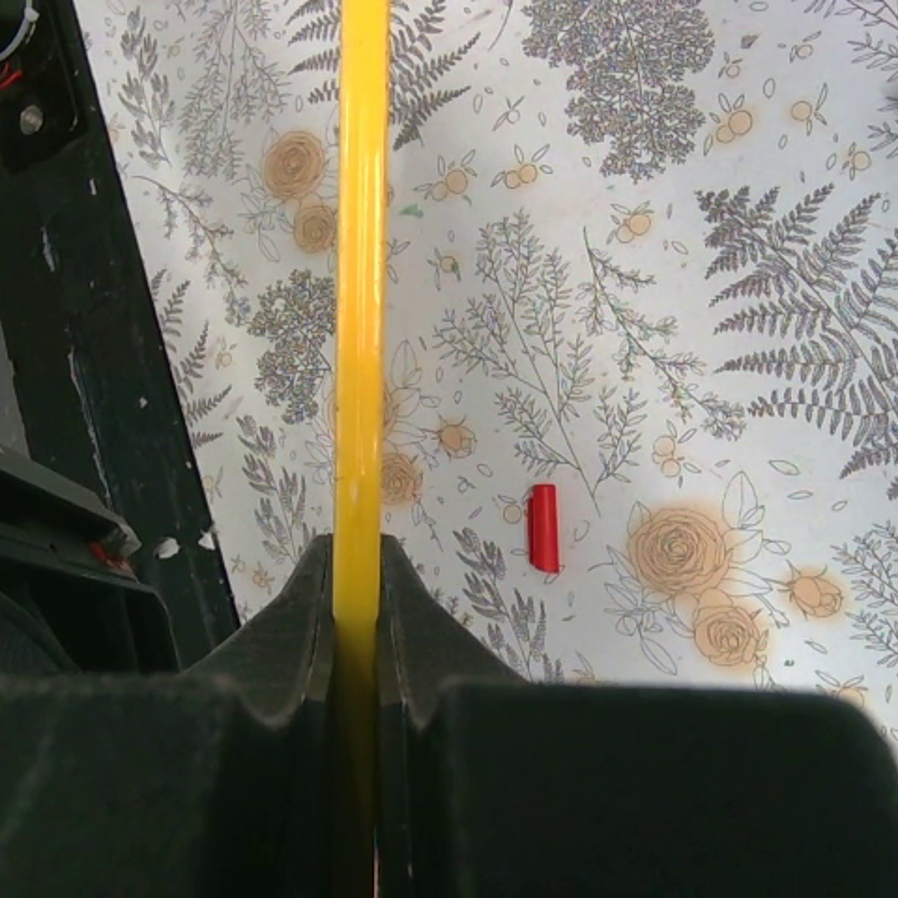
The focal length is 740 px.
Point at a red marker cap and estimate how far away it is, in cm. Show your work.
Pixel: (541, 506)
Edge pixels: (540, 485), (545, 571)
Size in the image = √((545 - 540)² + (571 - 485)²) = 86 px
Real size ≈ 4.1 cm
Depth = focal length × real size / size in the image = 740 × 4.1 / 86 = 35.3 cm
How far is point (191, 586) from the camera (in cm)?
43.3
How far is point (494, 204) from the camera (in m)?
0.370
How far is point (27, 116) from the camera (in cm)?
49.2
